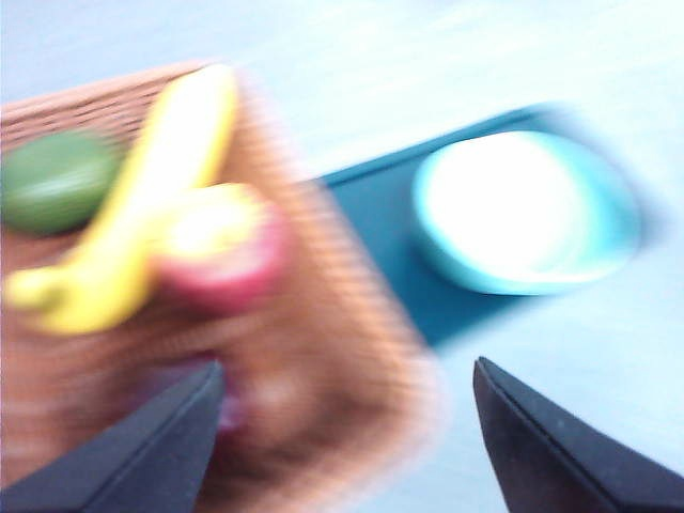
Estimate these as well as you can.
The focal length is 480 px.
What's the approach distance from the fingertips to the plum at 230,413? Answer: 9.0 centimeters
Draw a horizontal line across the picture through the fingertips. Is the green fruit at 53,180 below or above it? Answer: Above
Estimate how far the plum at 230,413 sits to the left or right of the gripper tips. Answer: 5.9 centimeters to the left
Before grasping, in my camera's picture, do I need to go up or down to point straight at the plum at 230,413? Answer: Down
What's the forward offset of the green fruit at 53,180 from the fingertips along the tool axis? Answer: 18.0 centimeters
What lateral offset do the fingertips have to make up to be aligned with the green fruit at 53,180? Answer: 17.5 centimeters to the left
